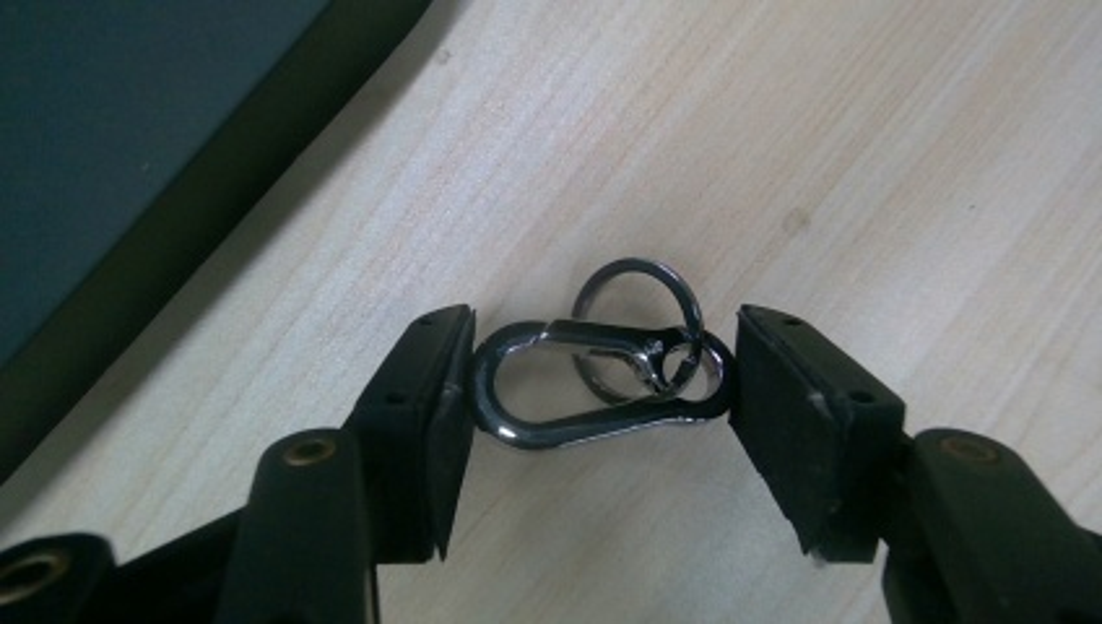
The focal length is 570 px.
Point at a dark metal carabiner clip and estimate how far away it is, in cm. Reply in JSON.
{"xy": [632, 344], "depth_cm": 9.2}
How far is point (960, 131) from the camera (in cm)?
12.9
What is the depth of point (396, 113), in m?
0.118
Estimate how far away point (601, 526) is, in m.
0.125
